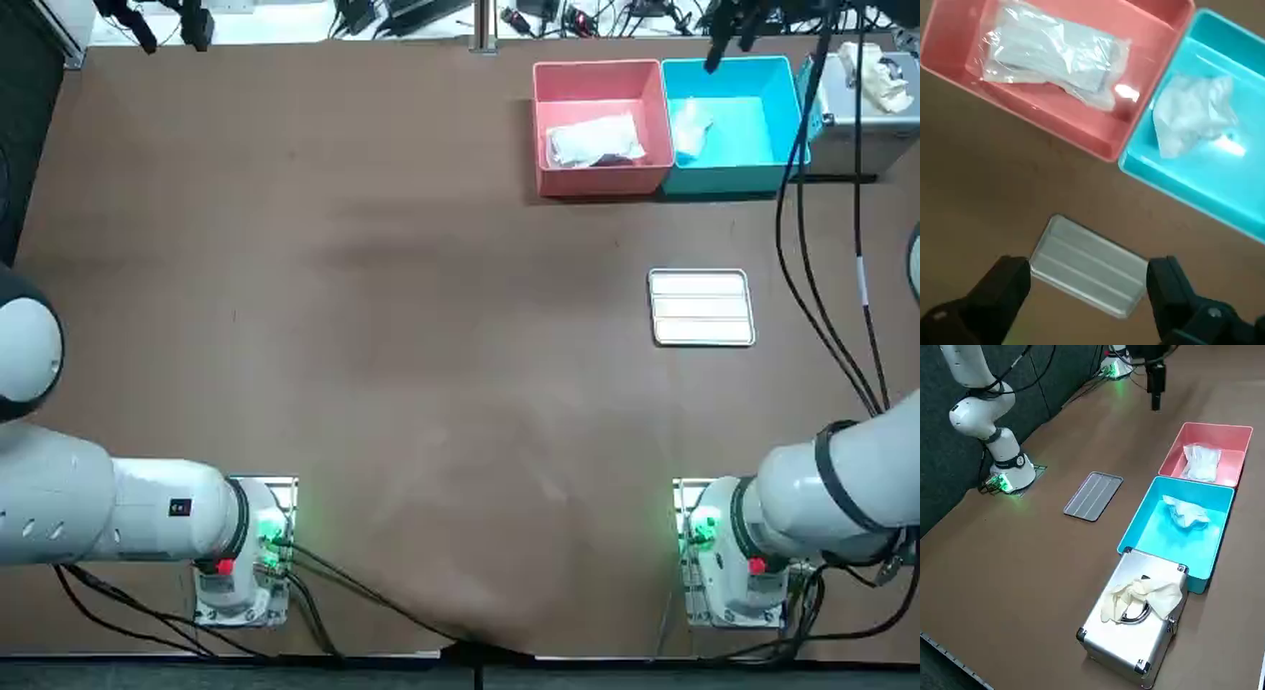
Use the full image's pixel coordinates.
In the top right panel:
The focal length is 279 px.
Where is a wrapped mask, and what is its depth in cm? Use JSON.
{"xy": [1054, 54], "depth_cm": 45.0}
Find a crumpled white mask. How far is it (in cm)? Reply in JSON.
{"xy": [1191, 116], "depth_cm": 42.1}
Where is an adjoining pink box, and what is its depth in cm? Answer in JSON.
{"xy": [958, 54], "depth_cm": 43.4}
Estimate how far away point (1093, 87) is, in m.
0.459
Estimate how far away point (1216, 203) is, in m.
0.487
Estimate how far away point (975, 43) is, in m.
0.452
